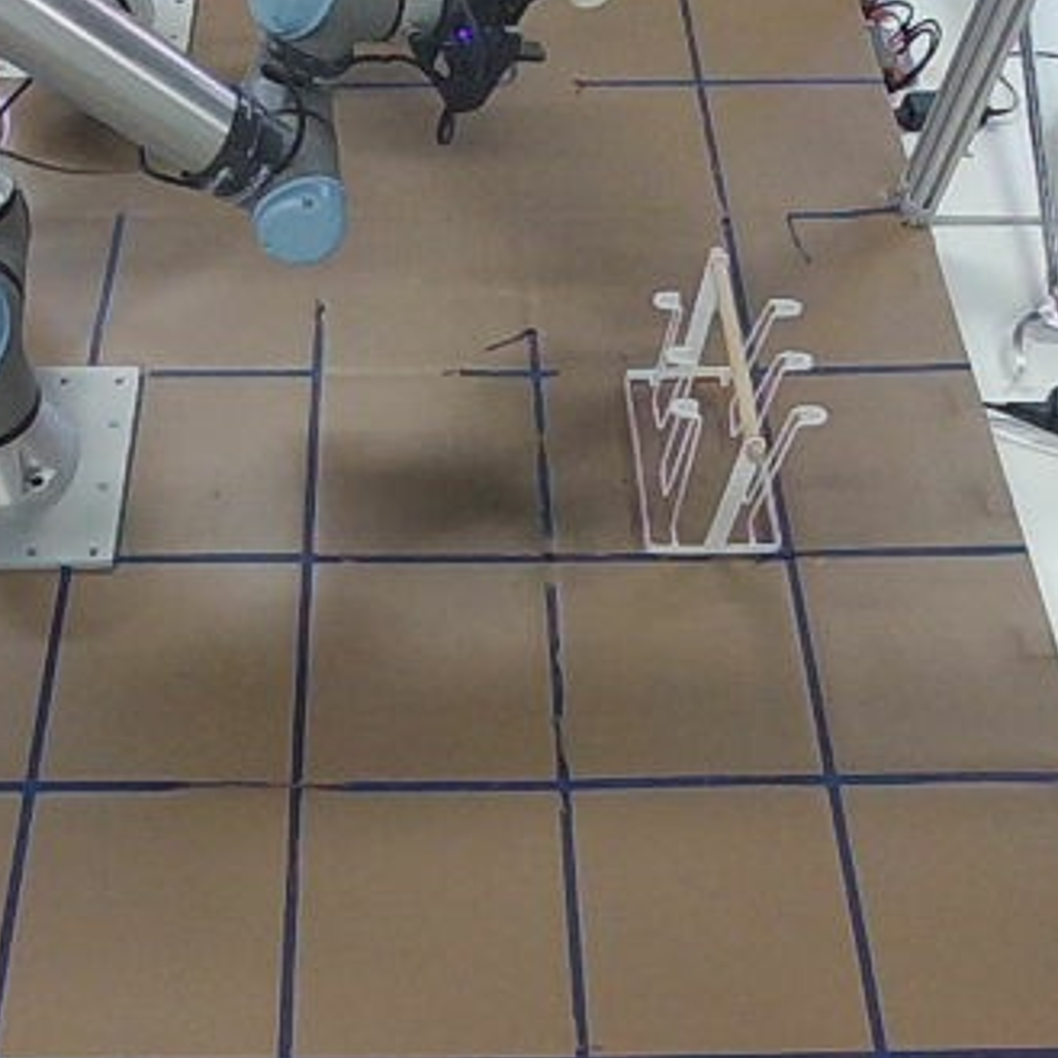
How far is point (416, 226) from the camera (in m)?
1.407
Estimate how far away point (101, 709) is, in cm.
110.0
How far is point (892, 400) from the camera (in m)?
1.268
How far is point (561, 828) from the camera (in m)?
1.041
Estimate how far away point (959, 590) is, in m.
1.152
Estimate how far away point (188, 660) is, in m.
1.125
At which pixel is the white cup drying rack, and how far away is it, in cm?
(712, 455), 123.5 cm
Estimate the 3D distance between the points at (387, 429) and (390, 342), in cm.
12.2
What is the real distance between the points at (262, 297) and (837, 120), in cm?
76.8
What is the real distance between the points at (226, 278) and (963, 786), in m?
0.942
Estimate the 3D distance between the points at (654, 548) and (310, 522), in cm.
34.6
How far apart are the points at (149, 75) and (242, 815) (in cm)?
59.9
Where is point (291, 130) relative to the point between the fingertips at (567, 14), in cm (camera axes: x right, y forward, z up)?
-24.0, -18.5, -18.5
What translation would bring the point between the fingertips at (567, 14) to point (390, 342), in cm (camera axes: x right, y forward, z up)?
-17.1, 20.3, -26.2
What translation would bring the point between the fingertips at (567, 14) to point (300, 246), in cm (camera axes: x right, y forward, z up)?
-23.6, -15.2, -26.5
